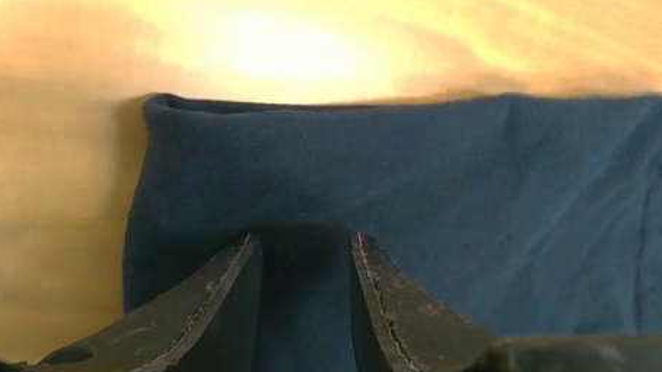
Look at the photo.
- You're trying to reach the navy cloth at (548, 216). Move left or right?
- right
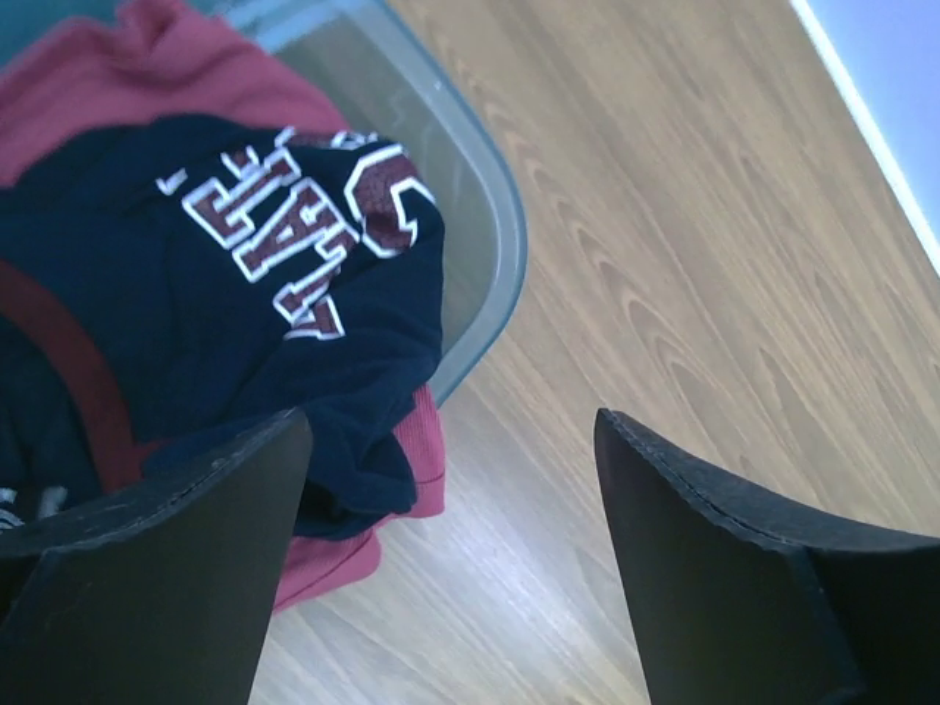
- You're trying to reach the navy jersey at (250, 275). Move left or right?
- left
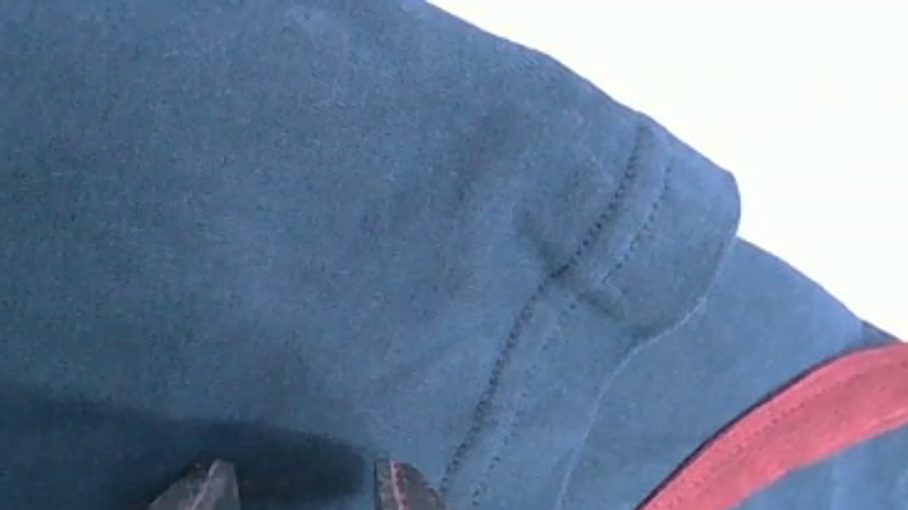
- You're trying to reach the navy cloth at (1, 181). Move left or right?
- left
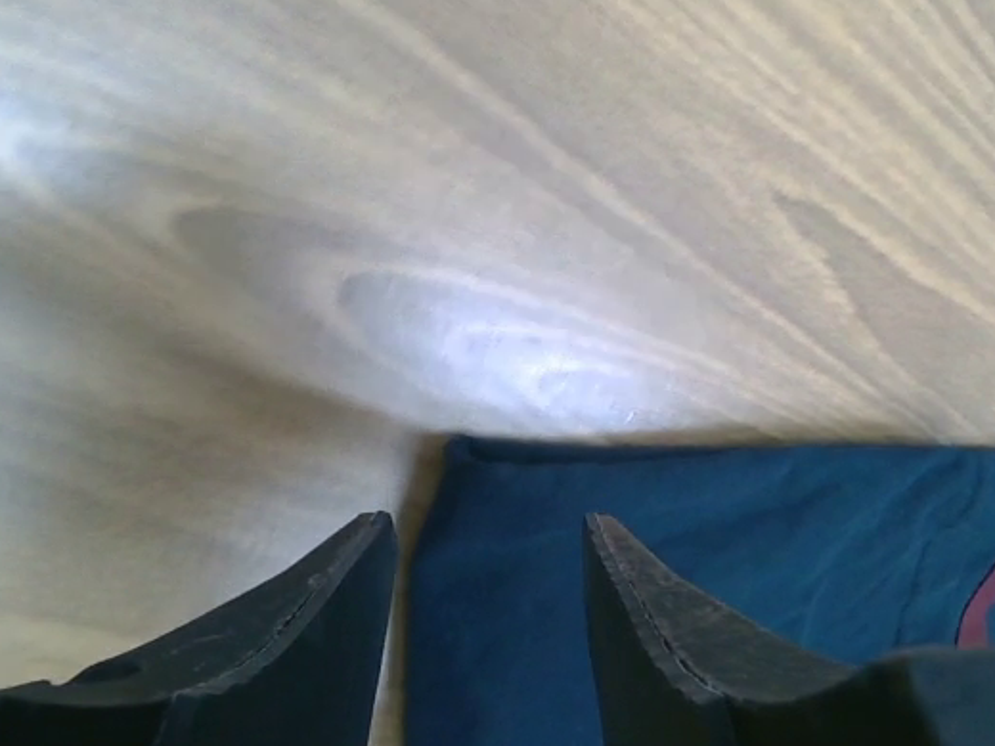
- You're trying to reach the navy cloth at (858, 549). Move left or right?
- right
